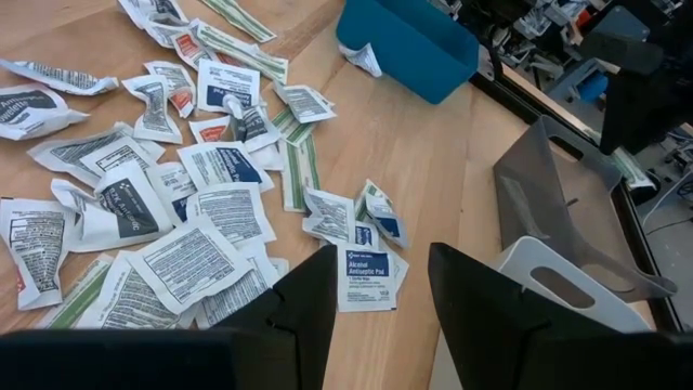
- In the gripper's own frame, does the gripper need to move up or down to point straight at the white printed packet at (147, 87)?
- up
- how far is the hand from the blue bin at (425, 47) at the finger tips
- approx. 37.9 centimetres
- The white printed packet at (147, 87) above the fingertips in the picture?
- yes
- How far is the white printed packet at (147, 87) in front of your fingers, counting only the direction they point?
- approx. 17.7 centimetres
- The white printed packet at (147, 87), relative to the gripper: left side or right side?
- left
